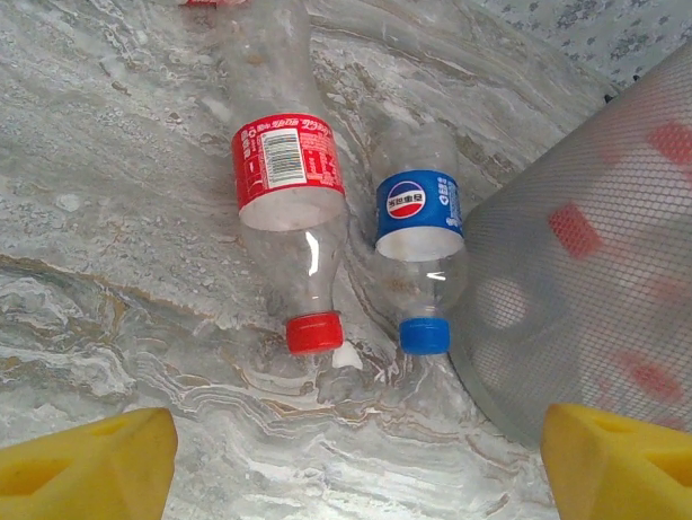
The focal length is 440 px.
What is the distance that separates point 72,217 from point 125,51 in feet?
0.39

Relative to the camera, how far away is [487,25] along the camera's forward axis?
0.51 m

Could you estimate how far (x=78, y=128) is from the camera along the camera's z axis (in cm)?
24.8

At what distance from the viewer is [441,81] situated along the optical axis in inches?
16.89

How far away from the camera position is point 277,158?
0.24 meters

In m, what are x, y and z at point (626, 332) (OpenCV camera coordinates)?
(0.132, 0.034, 0.206)

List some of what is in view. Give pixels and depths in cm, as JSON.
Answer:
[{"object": "red-capped bottle", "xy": [289, 185], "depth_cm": 23.2}, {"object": "bin", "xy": [593, 253], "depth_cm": 21.7}, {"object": "blue-capped bottle", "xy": [418, 213], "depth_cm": 27.9}]

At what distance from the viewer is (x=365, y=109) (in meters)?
0.36

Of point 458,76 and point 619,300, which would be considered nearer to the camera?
point 619,300

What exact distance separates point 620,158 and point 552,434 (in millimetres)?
180

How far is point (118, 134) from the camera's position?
0.848 feet

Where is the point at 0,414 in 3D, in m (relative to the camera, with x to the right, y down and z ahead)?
(-0.150, 0.067, 0.191)

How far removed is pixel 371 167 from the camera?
0.34 m

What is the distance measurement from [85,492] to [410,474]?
0.24 metres

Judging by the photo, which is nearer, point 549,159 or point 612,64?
point 549,159

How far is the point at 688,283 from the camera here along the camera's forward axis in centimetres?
18.6

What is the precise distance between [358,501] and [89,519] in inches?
8.55
